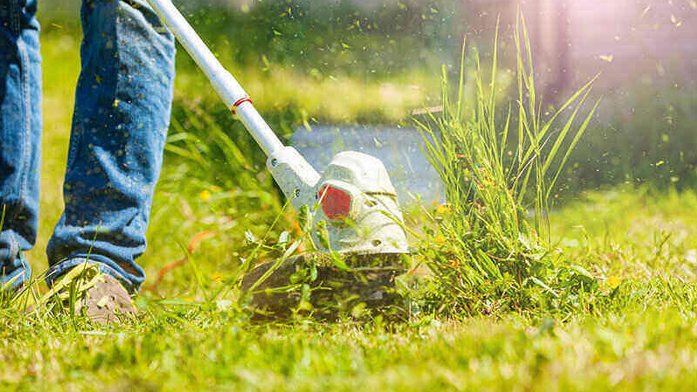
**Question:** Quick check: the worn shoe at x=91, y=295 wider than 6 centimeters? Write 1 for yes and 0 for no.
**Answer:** 1

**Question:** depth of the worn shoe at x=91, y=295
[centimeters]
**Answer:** 162.0 centimeters

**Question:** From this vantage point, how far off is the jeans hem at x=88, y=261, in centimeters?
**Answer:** 169.9 centimeters

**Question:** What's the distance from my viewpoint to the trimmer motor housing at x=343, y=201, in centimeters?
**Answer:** 151.1 centimeters

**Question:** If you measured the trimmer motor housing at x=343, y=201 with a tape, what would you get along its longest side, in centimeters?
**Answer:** 27.0 centimeters

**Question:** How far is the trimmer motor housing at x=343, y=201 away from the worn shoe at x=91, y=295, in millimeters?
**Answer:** 489 millimeters

